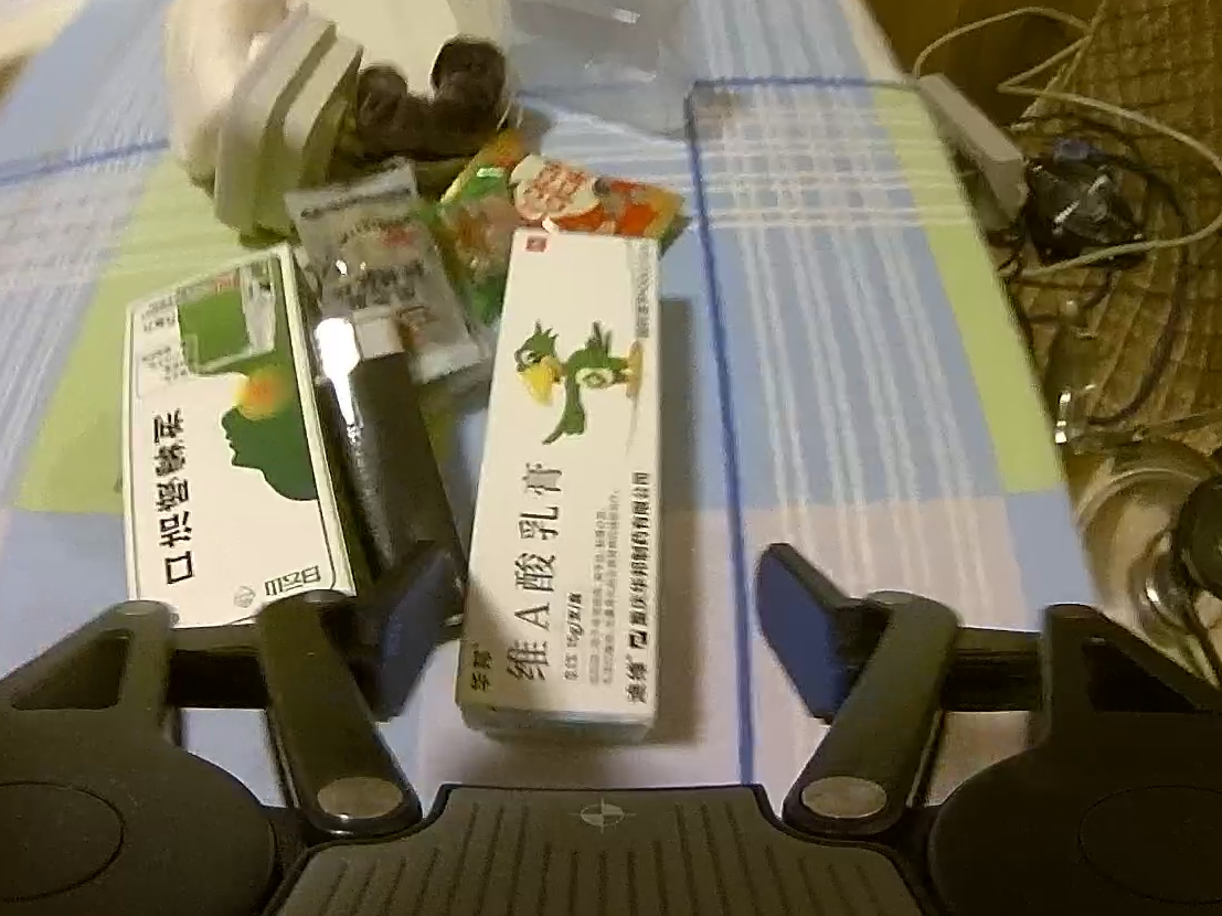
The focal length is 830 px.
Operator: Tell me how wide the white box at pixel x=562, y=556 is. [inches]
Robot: 1.5 inches or so.
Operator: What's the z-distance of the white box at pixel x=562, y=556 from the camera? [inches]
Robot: Its depth is about 6.7 inches.
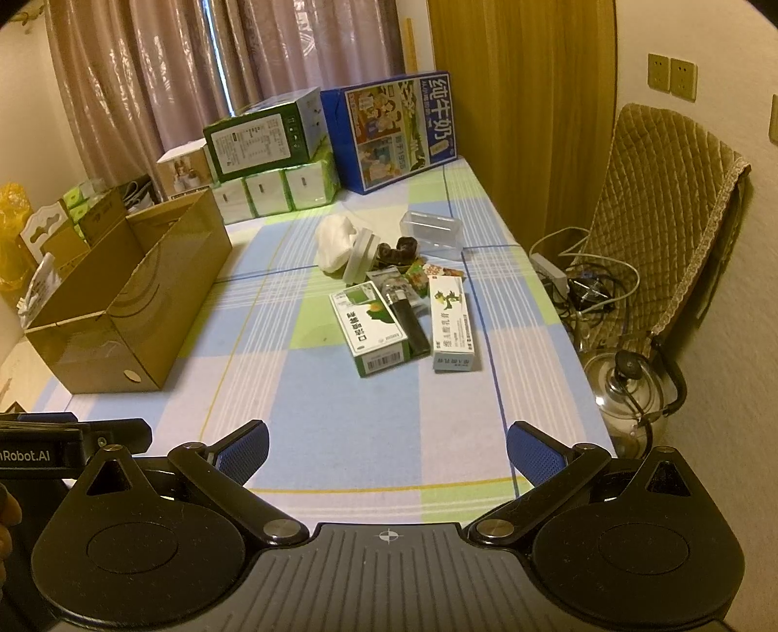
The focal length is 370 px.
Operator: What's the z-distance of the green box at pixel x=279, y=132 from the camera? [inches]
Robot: Its depth is about 23.2 inches.
